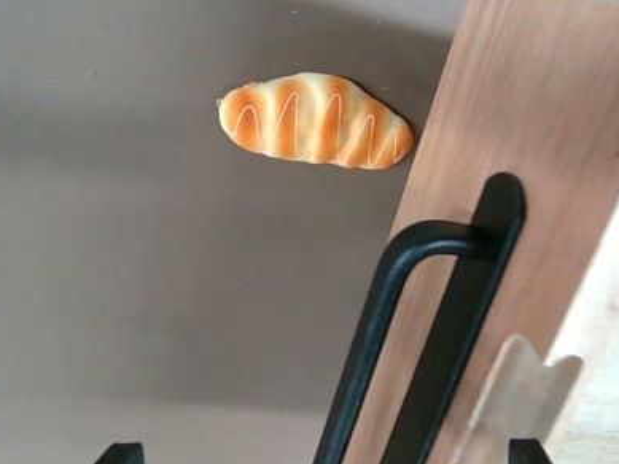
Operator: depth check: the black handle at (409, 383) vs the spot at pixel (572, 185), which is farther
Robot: The black handle at (409, 383).
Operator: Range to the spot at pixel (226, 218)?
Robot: About 470 mm.
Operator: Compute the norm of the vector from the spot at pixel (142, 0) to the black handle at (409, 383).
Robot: About 298 mm.
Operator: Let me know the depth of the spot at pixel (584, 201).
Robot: About 153 mm.
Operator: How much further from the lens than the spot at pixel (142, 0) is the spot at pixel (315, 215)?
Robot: About 75 mm.
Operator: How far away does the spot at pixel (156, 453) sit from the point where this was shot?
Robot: About 558 mm.
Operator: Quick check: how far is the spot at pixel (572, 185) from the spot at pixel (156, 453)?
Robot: About 494 mm.
